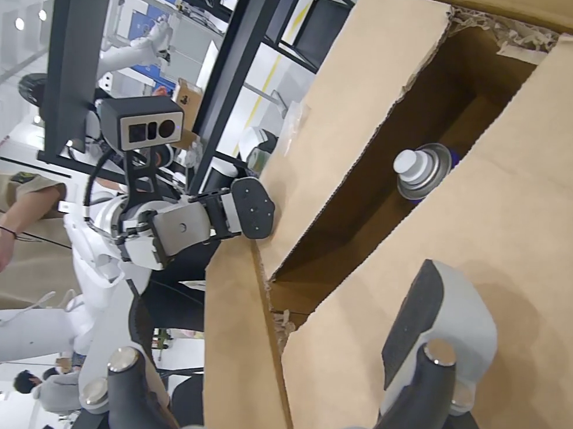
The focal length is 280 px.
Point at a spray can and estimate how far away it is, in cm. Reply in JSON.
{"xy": [421, 169], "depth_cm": 19.8}
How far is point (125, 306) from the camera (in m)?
0.097
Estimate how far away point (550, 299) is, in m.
0.086
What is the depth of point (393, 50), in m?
0.173
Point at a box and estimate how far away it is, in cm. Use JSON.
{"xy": [551, 212], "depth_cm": 8.8}
